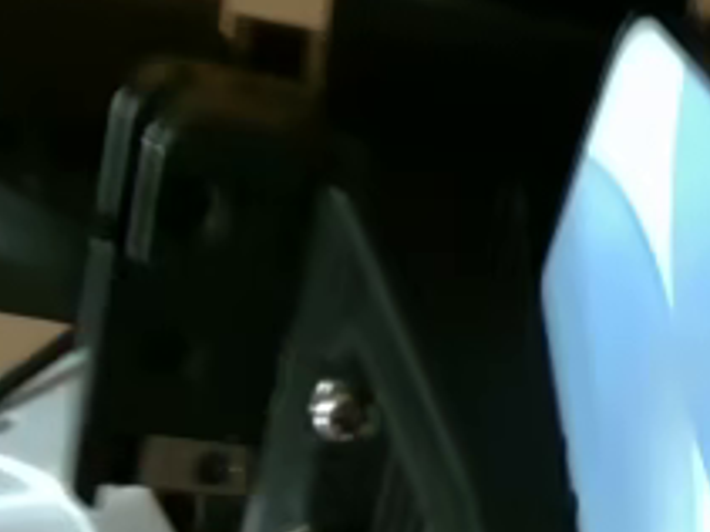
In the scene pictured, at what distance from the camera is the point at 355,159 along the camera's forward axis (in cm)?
12.7

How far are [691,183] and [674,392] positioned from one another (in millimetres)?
16

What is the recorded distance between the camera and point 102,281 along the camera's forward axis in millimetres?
149

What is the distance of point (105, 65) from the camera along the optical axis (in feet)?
0.68

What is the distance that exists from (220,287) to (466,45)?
0.145 ft

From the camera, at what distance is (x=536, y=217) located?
122 mm

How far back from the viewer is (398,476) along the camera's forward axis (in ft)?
0.39

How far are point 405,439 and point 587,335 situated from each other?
0.02 meters

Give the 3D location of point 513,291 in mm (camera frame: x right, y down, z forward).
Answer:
(17, 3, 112)

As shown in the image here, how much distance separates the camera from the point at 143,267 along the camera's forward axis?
14.4 cm

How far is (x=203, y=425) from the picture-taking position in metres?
0.16

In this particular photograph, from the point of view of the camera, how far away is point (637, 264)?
89 millimetres

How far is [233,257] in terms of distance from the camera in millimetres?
140

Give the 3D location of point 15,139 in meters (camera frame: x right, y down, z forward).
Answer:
(-0.060, -0.023, 0.208)

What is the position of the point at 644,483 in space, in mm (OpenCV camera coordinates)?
(23, 17, 84)
